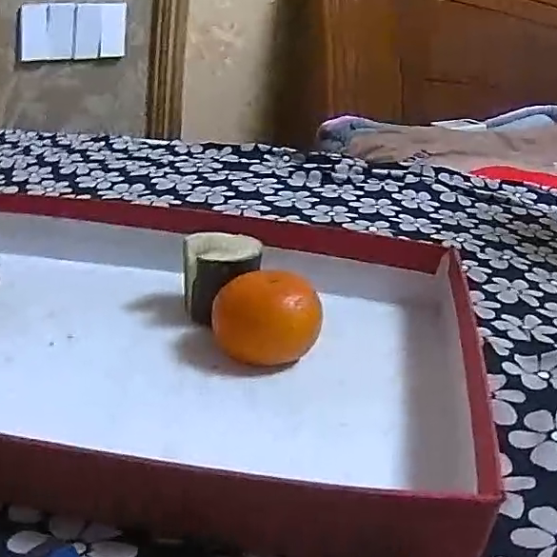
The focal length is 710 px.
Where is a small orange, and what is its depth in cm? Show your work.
Pixel: (265, 321)
Endpoints: (211, 318), (322, 318)
Span in pixels = 322 - 211 = 111 px
Physical span ≈ 4.5 cm
Depth = focal length × physical span / span in pixels = 710 × 4.5 / 111 = 28.8 cm
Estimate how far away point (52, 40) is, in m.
0.953
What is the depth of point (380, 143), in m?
1.117
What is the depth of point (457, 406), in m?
0.257
